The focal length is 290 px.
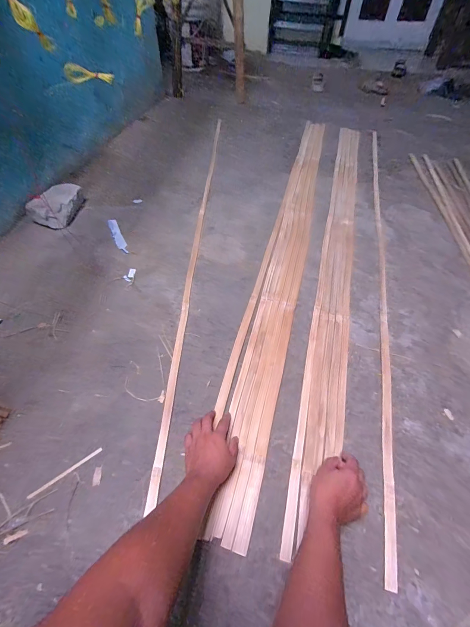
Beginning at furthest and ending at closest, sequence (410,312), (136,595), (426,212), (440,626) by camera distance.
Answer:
(426,212) > (410,312) > (440,626) > (136,595)

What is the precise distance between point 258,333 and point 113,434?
1.432ft

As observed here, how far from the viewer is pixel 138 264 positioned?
0.994 metres

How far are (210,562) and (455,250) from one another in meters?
1.185

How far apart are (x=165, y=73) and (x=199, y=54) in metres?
0.633

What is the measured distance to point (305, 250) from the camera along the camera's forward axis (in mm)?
1031

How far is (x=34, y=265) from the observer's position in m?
1.017

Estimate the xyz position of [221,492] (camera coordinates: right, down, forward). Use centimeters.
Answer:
(-2.7, 36.0, 59.2)

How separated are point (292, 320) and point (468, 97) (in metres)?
2.096

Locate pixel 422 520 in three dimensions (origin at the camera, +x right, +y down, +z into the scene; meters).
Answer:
(0.365, 0.404, 0.573)

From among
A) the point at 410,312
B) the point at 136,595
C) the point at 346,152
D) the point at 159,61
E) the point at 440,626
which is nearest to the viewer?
the point at 136,595

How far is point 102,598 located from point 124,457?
0.401 metres

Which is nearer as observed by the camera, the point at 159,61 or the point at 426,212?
the point at 426,212

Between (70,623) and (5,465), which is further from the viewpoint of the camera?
(5,465)

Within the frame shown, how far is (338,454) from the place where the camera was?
24.77 inches

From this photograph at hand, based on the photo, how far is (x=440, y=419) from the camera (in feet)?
2.264

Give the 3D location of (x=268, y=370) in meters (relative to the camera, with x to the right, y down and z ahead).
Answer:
(0.085, 0.146, 0.752)

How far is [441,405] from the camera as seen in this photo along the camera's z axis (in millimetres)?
709

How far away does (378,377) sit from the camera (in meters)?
0.747

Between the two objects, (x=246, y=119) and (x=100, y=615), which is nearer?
(x=100, y=615)

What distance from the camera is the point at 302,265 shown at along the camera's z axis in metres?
0.989

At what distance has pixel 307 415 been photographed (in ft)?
2.251

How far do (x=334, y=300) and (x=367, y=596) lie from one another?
0.657 m
